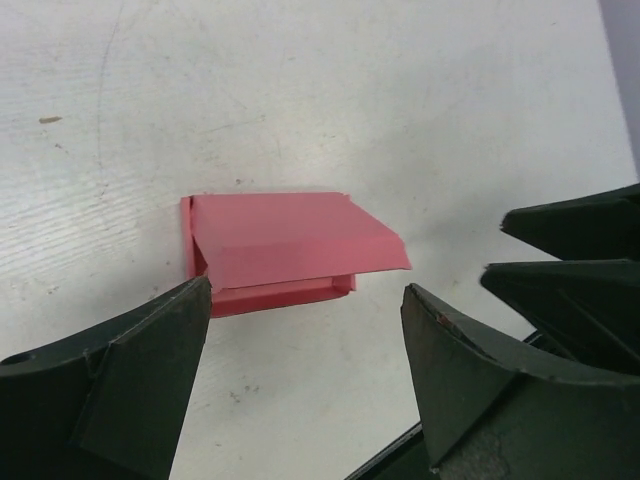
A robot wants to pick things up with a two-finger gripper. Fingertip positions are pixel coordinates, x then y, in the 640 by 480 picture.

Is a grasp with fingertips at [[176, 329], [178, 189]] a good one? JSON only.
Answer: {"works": false, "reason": "misses"}

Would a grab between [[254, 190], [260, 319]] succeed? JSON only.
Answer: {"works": true}

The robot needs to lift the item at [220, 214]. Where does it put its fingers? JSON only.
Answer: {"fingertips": [[268, 189], [320, 311]]}

